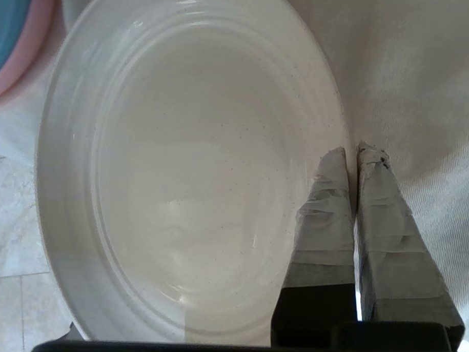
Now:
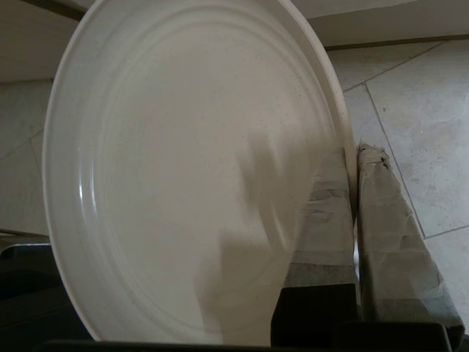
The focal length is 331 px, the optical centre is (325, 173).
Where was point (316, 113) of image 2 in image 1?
moved
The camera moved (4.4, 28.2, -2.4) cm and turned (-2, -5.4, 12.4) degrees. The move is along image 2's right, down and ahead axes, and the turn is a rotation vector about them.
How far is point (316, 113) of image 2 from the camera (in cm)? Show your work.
In image 1: it moved, so can't triangulate
Depth by eye ≈ 15.4 cm
